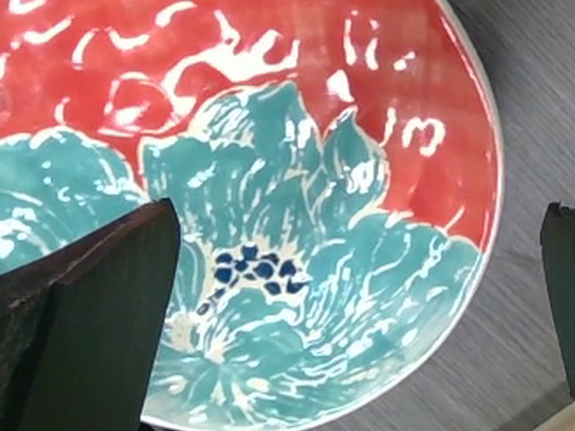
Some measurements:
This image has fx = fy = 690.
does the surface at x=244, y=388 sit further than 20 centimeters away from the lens yes
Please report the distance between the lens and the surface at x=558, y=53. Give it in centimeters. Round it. 23
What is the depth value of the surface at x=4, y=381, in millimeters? 92
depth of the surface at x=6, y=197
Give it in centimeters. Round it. 28
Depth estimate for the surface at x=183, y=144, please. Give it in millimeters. 266
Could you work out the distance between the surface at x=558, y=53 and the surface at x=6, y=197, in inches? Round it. 9
